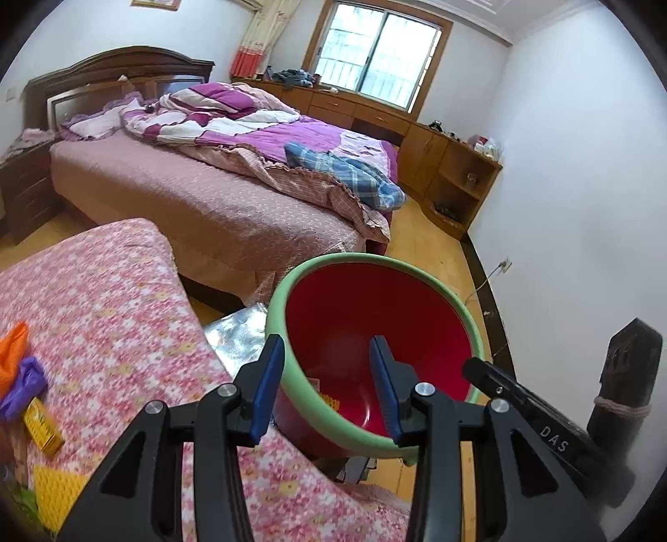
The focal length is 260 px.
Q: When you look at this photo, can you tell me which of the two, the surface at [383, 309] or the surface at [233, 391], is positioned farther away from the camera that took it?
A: the surface at [383, 309]
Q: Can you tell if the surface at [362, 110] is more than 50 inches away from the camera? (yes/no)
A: yes
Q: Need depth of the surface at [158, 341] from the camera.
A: about 7.1 inches
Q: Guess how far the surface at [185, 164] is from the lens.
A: about 28.3 inches
